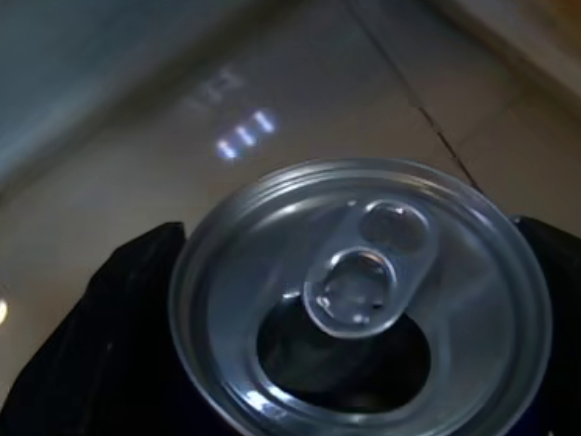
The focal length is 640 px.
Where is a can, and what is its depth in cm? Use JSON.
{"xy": [348, 430], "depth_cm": 7.2}
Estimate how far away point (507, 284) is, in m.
0.08
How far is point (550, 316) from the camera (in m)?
0.08
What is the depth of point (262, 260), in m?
0.09
